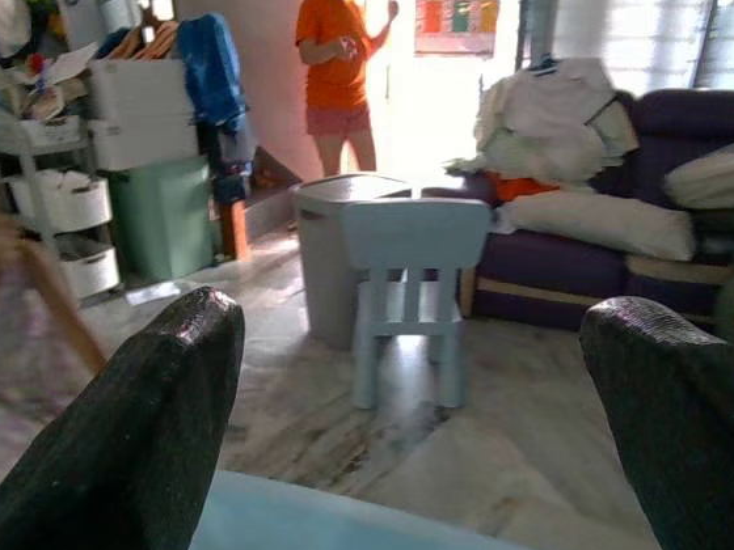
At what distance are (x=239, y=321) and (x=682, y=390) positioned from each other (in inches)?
3.68

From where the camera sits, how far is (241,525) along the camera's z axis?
0.47 m

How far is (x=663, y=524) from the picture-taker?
0.270ft

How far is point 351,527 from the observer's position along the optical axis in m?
0.43

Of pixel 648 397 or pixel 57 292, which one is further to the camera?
pixel 57 292

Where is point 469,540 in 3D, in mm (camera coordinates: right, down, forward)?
(81, 208, 421)

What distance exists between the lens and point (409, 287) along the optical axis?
1.50 metres

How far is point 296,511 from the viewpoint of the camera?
0.45 meters

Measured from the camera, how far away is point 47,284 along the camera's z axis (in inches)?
40.41

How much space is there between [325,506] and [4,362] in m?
0.85

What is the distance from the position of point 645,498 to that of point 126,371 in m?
0.08

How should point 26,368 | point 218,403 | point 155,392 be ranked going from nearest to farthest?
point 155,392, point 218,403, point 26,368

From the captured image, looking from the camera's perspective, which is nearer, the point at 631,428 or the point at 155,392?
the point at 155,392

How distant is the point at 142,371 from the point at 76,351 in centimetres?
115.5

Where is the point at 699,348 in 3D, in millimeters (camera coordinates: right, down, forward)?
(46, 10, 74)

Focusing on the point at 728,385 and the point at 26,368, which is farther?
the point at 26,368

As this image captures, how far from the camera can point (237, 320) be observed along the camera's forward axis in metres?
0.13

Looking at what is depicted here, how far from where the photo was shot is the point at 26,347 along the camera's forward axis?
102.3 cm

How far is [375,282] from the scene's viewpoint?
149.2 centimetres

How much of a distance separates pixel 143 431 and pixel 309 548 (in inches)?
17.21

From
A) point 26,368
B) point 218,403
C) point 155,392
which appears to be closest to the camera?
point 155,392

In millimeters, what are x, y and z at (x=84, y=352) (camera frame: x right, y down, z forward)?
(-559, 153, 1063)
